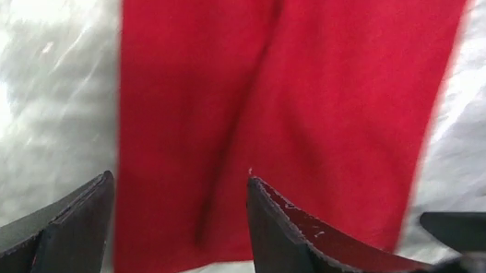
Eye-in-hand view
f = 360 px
Does the red cloth at (288, 41) appear on the right-hand side relative to the gripper? Format: JSON
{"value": true}
How far in front of the end effector tip, along its axis, is the red cloth at (288, 41) in inches? Format: JSON
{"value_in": 2.9}
